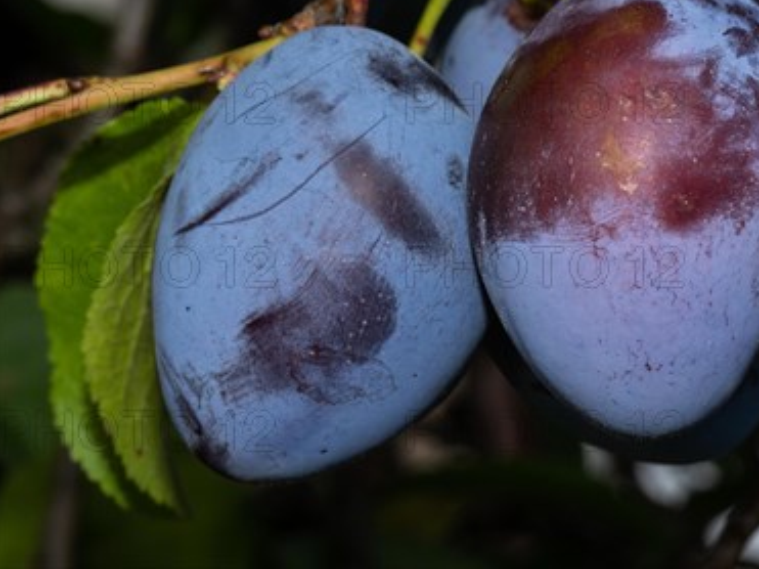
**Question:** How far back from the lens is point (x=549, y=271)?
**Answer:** I'd estimate 0.263 m.

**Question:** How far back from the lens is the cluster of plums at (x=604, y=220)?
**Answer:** I'd estimate 0.258 m.

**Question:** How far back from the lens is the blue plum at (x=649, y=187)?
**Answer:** I'd estimate 0.258 m.

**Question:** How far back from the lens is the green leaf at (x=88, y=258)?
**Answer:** I'd estimate 0.318 m.

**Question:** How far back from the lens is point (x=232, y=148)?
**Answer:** I'd estimate 0.280 m.

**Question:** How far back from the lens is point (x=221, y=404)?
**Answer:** I'd estimate 0.280 m.

